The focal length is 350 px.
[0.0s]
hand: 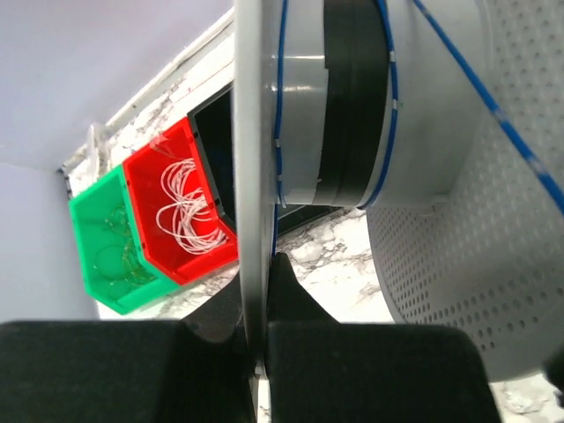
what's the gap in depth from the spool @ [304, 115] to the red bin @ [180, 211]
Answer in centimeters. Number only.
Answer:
38.9
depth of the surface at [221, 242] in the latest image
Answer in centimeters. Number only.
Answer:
46.2
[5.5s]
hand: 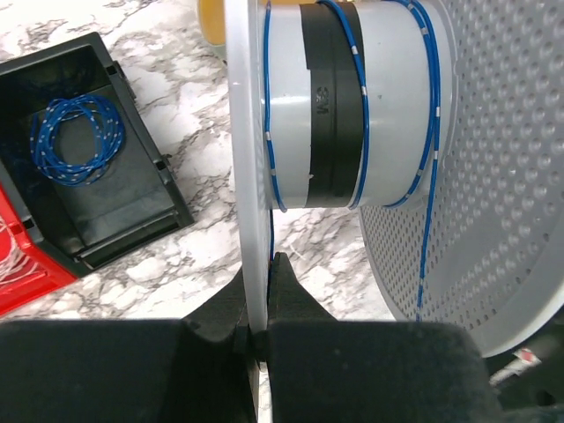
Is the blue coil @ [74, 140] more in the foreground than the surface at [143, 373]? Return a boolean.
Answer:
False
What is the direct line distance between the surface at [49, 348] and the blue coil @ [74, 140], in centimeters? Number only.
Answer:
38.1
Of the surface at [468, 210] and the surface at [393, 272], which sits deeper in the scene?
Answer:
surface at [393, 272]
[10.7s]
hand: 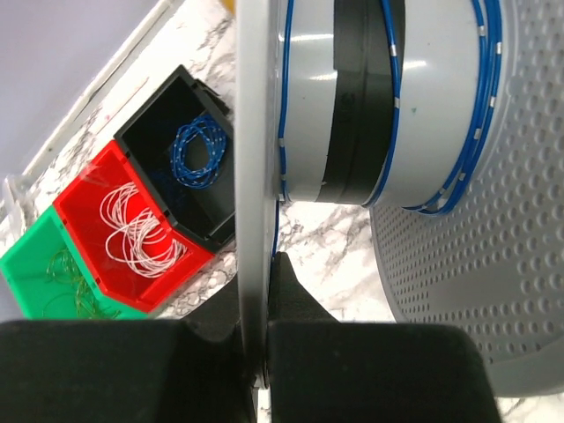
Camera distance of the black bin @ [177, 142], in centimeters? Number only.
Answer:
45.8
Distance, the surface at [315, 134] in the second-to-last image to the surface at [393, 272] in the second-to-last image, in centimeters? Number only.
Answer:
8.7
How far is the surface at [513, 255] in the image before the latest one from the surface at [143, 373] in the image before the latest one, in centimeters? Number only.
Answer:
9.2
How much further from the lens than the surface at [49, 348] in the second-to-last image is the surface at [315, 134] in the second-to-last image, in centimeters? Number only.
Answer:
7.9
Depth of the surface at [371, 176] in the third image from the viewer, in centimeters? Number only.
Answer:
11.2
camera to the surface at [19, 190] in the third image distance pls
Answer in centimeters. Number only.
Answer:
56.0
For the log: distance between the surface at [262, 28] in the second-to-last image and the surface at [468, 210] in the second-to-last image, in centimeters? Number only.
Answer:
8.6
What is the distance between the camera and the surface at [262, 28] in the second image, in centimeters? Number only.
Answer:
10.7
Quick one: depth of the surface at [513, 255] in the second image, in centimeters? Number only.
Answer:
8.8
